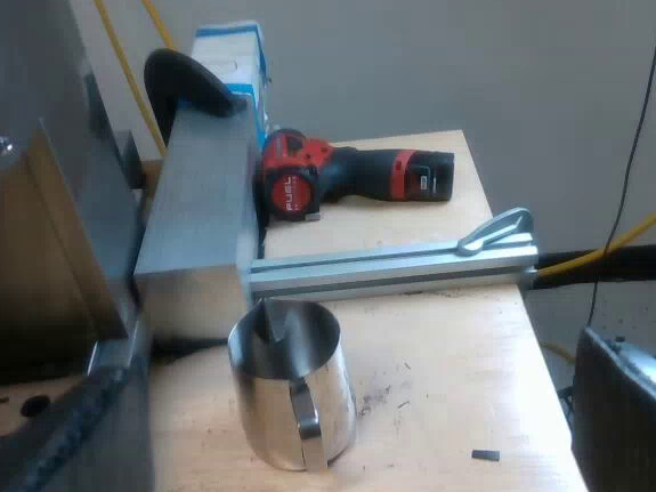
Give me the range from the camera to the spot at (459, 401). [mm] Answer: 497 mm
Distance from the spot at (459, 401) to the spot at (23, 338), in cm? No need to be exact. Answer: 32 cm
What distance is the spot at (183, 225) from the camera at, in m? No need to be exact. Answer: 0.57 m
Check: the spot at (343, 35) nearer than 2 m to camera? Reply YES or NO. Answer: YES
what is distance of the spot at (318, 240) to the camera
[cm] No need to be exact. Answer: 66 cm
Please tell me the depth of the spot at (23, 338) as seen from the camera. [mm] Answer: 509 mm
